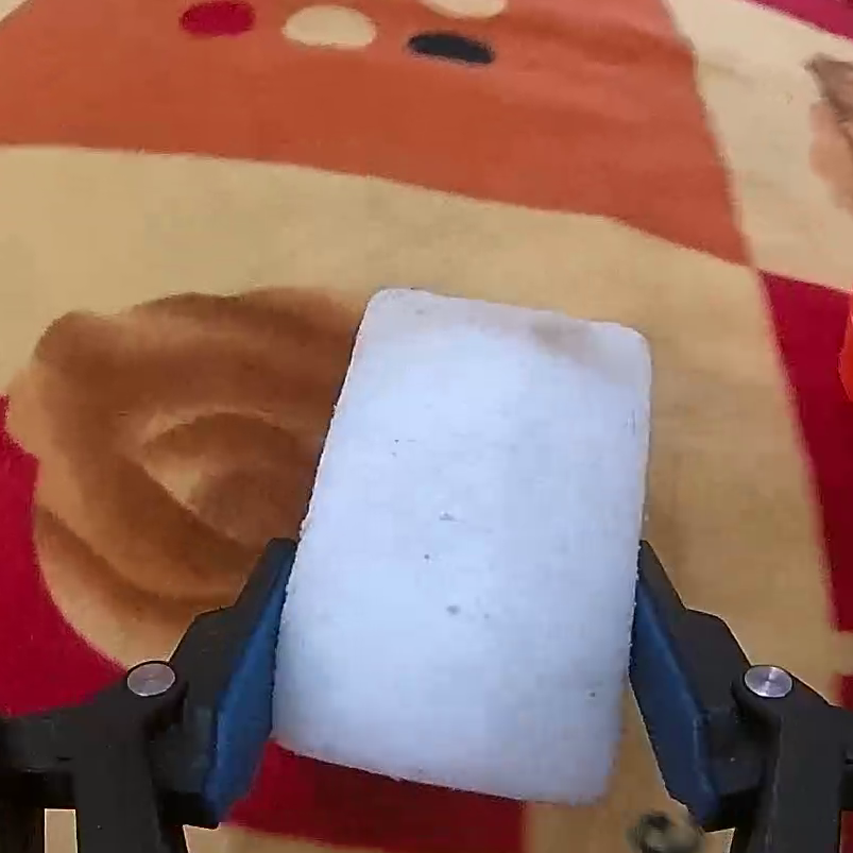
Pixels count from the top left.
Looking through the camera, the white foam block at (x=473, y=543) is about 10.1 centimeters away.
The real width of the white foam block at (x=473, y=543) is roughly 5.4 centimeters.
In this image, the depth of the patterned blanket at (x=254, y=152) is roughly 19.4 centimeters.
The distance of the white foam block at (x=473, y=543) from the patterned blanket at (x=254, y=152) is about 15.4 centimeters.
